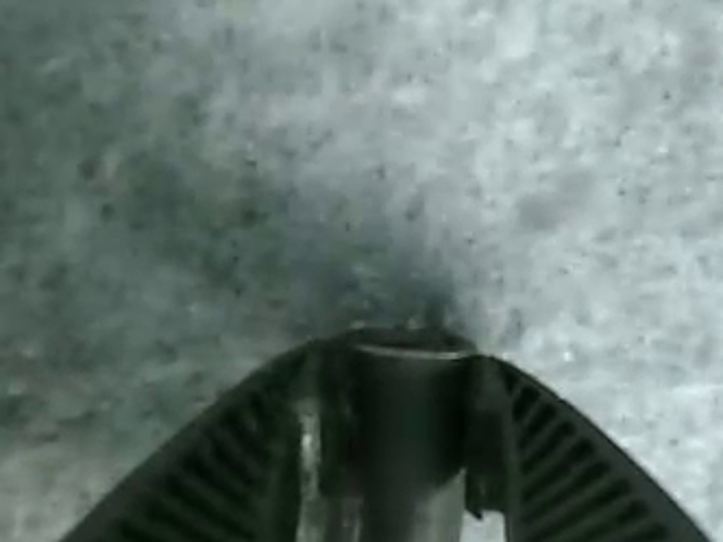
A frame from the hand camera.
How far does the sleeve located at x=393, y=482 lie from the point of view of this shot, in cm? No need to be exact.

11

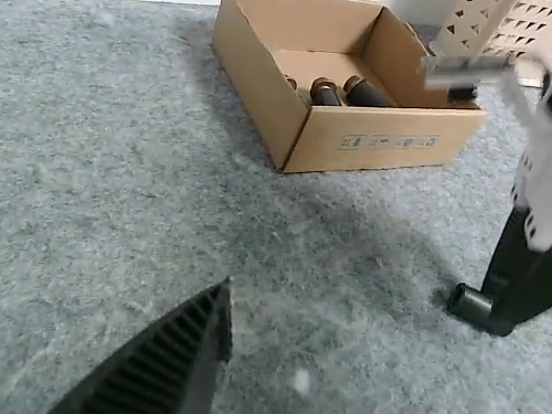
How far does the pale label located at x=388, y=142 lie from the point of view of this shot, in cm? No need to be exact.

34

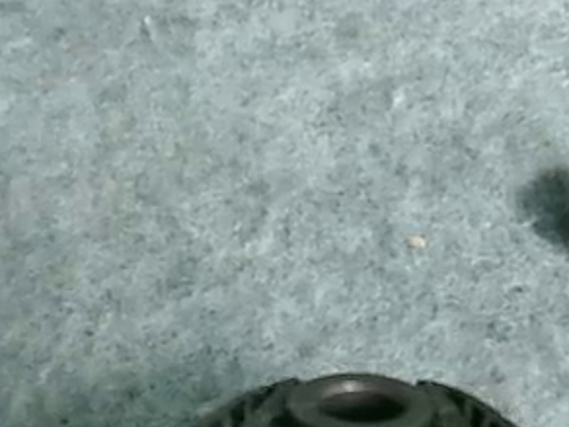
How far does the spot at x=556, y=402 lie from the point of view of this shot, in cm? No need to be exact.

17

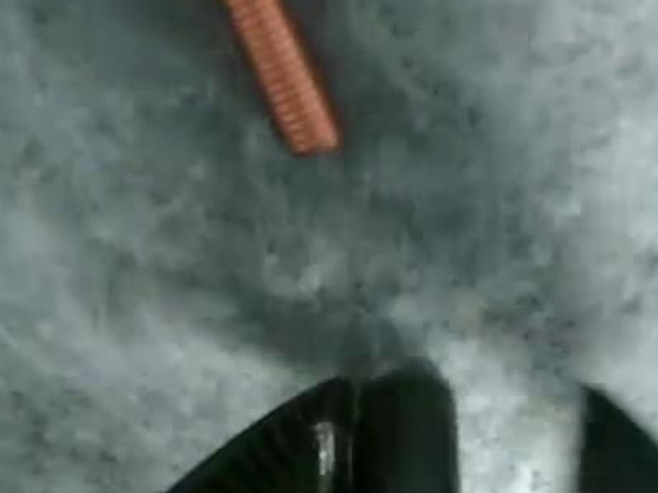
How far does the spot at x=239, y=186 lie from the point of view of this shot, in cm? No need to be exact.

12

